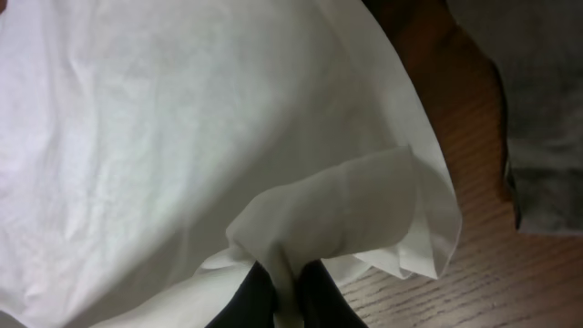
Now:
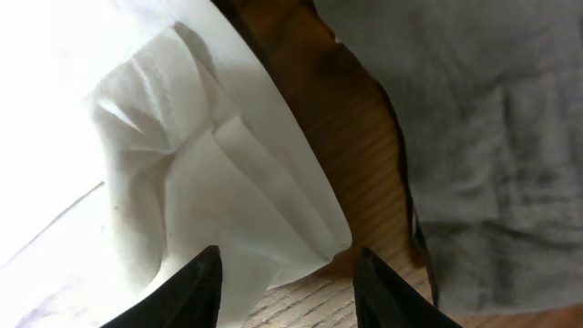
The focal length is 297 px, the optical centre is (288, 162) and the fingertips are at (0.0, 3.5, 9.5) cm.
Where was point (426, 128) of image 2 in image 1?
[529, 97]
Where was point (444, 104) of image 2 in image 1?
[549, 80]
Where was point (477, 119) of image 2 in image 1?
[577, 93]
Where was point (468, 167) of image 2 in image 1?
[562, 128]
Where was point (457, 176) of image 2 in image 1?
[551, 135]
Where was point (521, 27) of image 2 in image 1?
out of view
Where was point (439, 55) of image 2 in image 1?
[551, 45]
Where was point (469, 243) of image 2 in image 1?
[553, 185]
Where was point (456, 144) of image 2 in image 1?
[554, 111]
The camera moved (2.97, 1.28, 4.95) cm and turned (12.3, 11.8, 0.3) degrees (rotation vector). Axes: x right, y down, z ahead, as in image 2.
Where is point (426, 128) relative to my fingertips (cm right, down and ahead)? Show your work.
In image 1: (529, 97)
Lens distortion: small
Corrected for the turn = (529, 97) rotated by (-12.3, -11.8, -0.3) degrees = (437, 165)
Disparity in y = 165 - 128 = 37 px
Pixels from centre = 165 - 162 = 3 px
Depth = (focal length * move down - pixels from centre * move ahead) / disparity = (297 * 1.28 - 3 * 4.95) / 37 = (380.16 - 14.85) / 37 = 365.31 / 37 = 9.9 cm
Right of the camera = (x - centre x) * depth / focal length = (426 - 288) * 9.9 / 297 = 4.6 cm
Down from the camera = (y - centre y) * depth / focal length = (128 - 162) * 9.9 / 297 = -1.1 cm
Offset = (right, down, depth) - fingertips = (4.6, -1.1, 9.9) - (0.0, 3.5, 9.5) = (4.6, -4.6, 0.4) cm
Between the fingers? no
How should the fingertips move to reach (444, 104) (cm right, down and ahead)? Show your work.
In image 1: (549, 80)
Lens distortion: small
Corrected for the turn = (549, 80) rotated by (-12.3, -11.8, -0.3) degrees = (450, 151)
Disparity in y = 151 - 104 = 47 px
Pixels from centre = 151 - 162 = -11 px
Depth = (focal length * move down - pixels from centre * move ahead) / disparity = (297 * 1.28 - (-11) * 4.95) / 47 = (380.16 - (-54.45)) / 47 = 434.61 / 47 = 9.2 cm
Right of the camera = (x - centre x) * depth / focal length = (444 - 288) * 9.2 / 297 = 4.8 cm
Down from the camera = (y - centre y) * depth / focal length = (104 - 162) * 9.2 / 297 = -1.8 cm
Offset = (right, down, depth) - fingertips = (4.8, -1.8, 9.2) - (0.0, 3.5, 9.5) = (4.8, -5.3, -0.3) cm
Between the fingers? no
